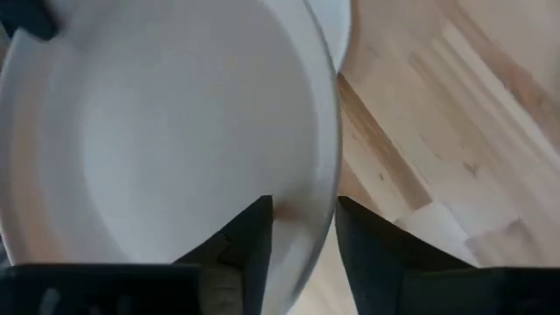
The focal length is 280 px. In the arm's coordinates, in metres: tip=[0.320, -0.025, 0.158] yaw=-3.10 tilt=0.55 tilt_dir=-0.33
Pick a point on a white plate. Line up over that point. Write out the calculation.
White plate: at (170, 106)
Going straight down, the gripper lands at: (308, 209)
Offset right in the image ≈ -0.075 m
Offset up in the image ≈ 0.041 m
Image right, in the arm's axes = (cos(yaw), sin(yaw)) = (cos(-3.10), sin(-3.10)) = (-0.999, -0.042)
Image up, in the arm's axes = (-sin(yaw), cos(yaw)) = (0.042, -0.999)
Move = offset right × image right + offset up × image up = -0.075 × (-0.999, -0.042) + 0.041 × (0.042, -0.999) = (0.077, -0.038) m
Goal = tip + move = (0.320, -0.025) + (0.077, -0.038) = (0.397, -0.063) m
Distance to move = √(0.077² + (-0.038)²) = 0.086 m
Already lined up (within 0.02 m)? 0.086 ≥ 0.02, so no
